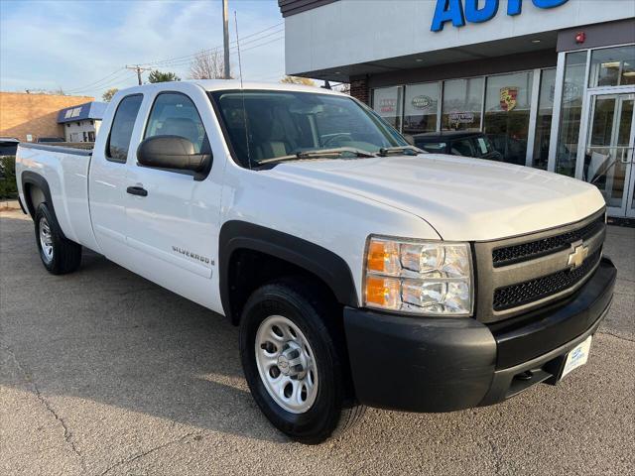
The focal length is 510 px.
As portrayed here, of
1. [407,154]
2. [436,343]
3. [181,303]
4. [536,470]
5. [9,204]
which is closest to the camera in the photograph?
[436,343]

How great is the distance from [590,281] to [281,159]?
1.87 m

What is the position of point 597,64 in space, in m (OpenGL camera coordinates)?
(5.05, 3.12, -9.09)

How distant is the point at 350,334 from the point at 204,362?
5.81 ft

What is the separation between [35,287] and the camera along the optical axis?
5355mm

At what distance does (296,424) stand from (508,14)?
9.69 metres

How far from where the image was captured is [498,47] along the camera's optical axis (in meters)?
10.9

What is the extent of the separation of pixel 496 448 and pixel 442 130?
12.2 metres

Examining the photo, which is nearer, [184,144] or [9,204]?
[184,144]

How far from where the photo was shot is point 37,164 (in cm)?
557

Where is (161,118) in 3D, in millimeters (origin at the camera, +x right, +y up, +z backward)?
(-1149, 879, -3715)

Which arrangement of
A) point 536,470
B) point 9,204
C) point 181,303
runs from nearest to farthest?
point 536,470 < point 181,303 < point 9,204

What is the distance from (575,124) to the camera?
9656mm

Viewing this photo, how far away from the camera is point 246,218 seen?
269 cm

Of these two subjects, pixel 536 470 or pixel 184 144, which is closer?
pixel 536 470

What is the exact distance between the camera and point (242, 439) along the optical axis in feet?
8.83

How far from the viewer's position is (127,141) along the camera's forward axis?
4.02 metres

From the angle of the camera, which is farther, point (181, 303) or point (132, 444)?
point (181, 303)

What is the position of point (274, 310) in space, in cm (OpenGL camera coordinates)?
(-22, -38, -262)

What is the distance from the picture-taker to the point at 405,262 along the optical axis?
2061mm

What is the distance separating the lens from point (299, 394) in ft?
8.77

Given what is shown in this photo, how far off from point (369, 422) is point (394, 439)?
0.19 metres

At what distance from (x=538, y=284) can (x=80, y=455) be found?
2.41 metres
